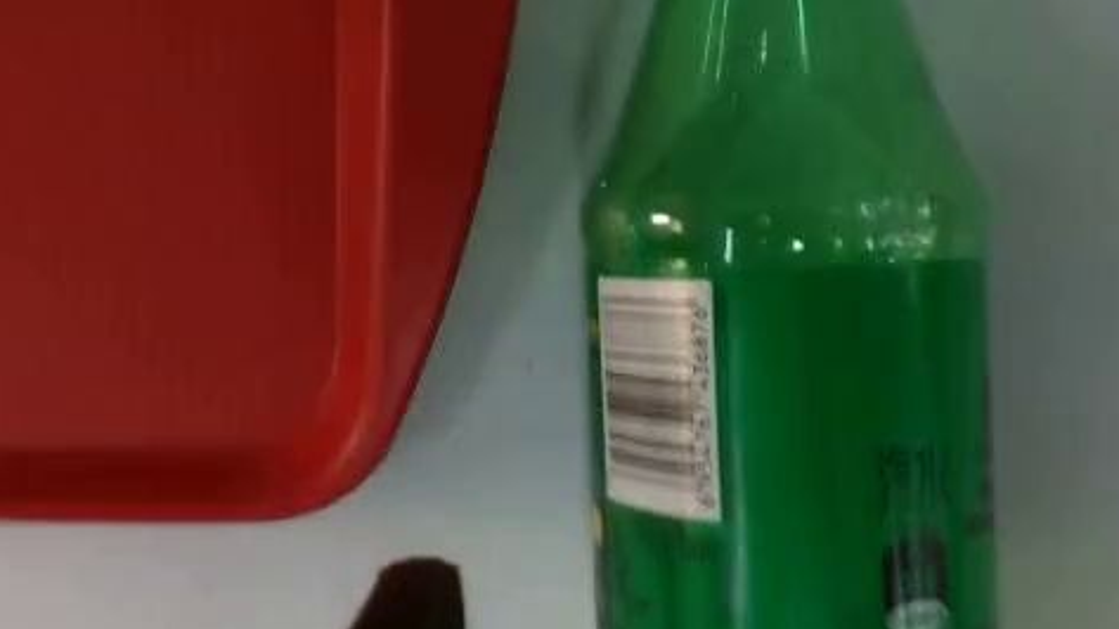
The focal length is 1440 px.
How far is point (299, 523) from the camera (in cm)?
27.0
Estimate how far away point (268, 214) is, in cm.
26.4
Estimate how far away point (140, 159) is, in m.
0.266
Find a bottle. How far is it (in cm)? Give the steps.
Position in the image: (786, 214)
Edges: (588, 246), (983, 235)
Size in pixels = sqrt((983 - 588)**2 + (246 - 235)**2) = 395 px
Actual size ~ 5.8 cm
Depth = focal length * actual size / size in pixels = 1440 * 5.8 / 395 = 21.1 cm
